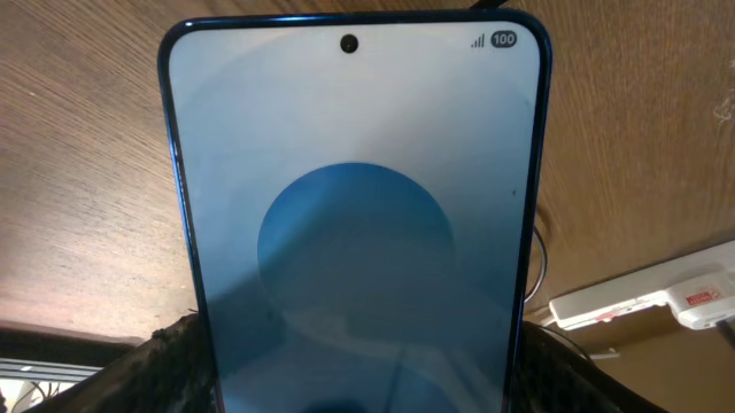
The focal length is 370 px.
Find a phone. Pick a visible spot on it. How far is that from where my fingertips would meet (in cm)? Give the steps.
Where the fingertips would meet: at (364, 339), depth ≈ 9.5 cm
Phone: at (356, 119), depth ≈ 7.3 cm
Forward = object depth - fingertip depth = 7.3 - 9.5 = -2.2 cm
Right of the fingertips ≈ -0.1 cm
Down from the fingertips ≈ -5.1 cm
Distance = √(forward² + right² + down²) = √((-2.2)² + (-0.1)² + (-5.1)²) = 5.6 cm
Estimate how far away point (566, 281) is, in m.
0.372
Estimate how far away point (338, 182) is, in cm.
7.8
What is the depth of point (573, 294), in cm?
39.9
